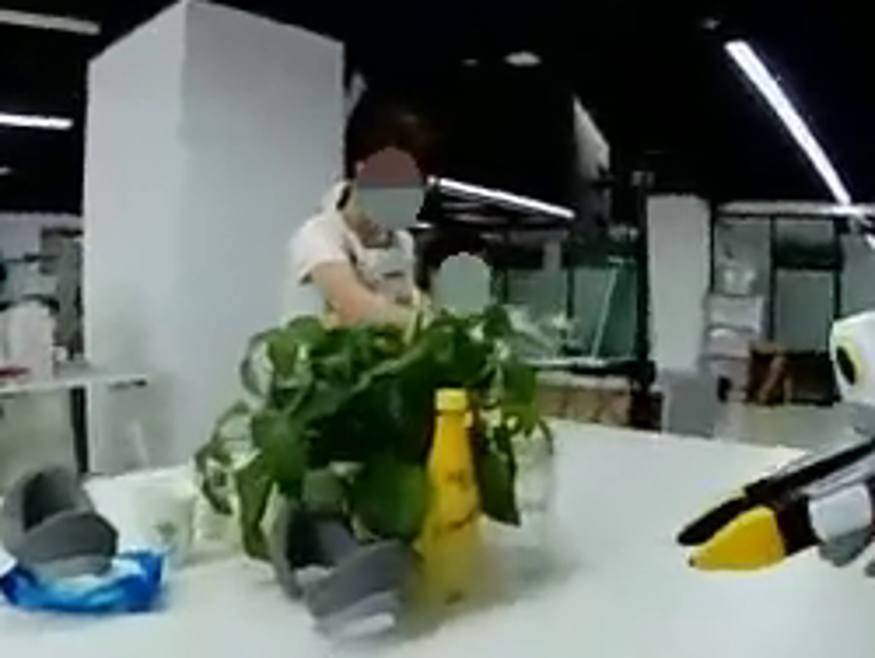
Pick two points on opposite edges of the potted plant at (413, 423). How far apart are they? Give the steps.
True size ≈ 37.4 cm
Edge pixels: (201, 448), (535, 409)
Apparent size = √((535 − 201)² + (448 − 409)²) = 336 px
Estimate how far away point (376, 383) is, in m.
0.717
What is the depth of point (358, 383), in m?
0.721
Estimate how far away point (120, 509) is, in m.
1.049
